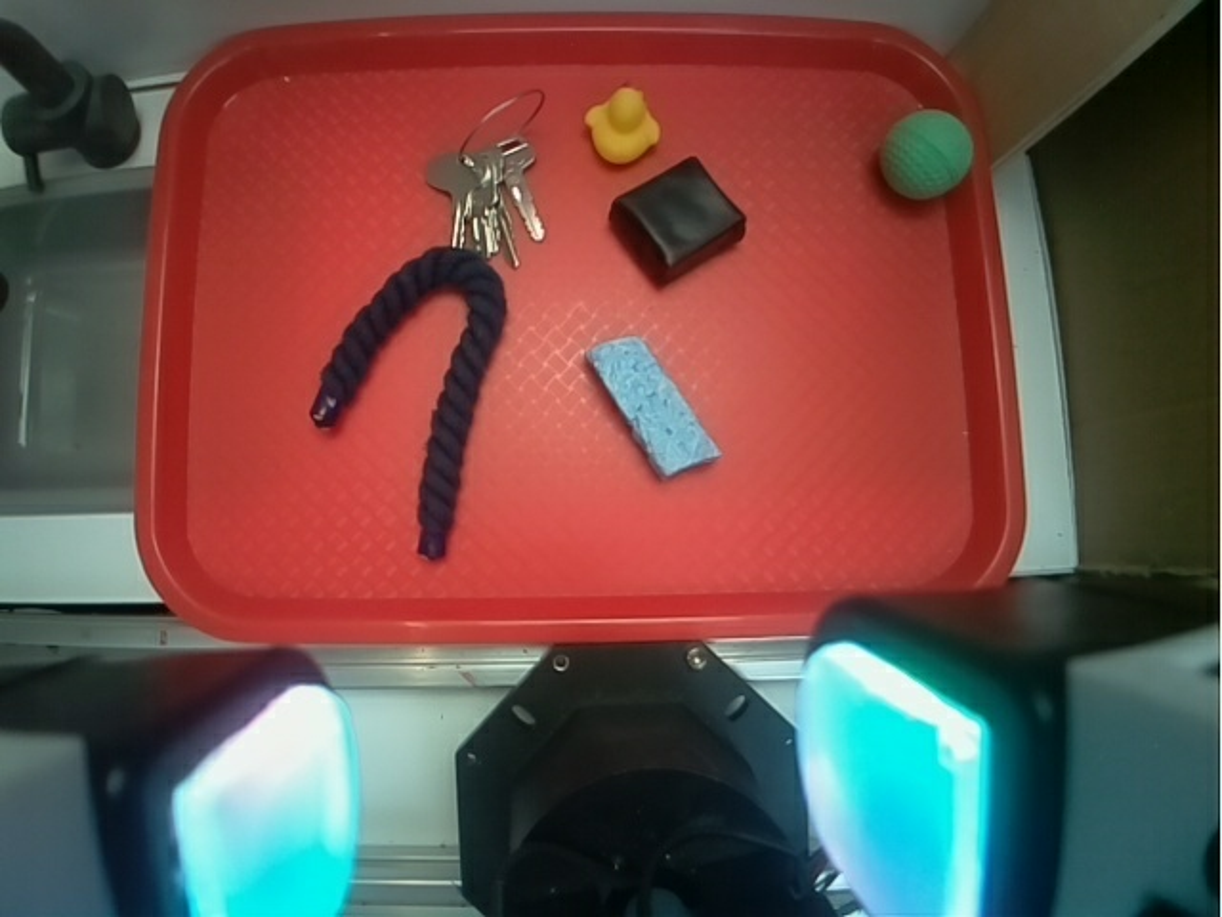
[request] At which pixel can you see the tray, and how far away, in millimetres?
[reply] (212, 381), 295 millimetres
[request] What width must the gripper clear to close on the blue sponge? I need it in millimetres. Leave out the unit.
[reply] 28
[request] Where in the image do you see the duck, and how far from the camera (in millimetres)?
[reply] (623, 128), 292 millimetres
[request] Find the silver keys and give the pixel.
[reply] (487, 190)
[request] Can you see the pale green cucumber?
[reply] no
